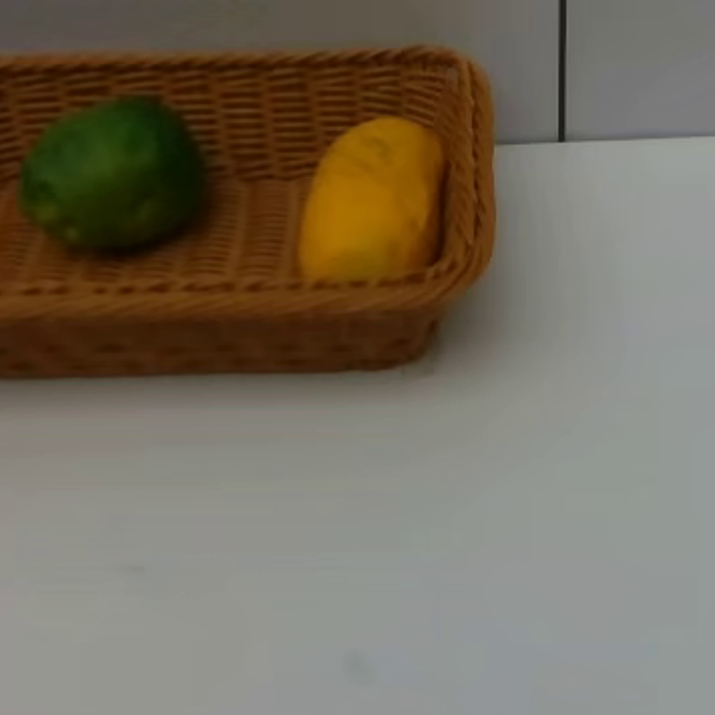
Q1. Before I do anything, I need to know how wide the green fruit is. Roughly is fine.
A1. 8 centimetres.

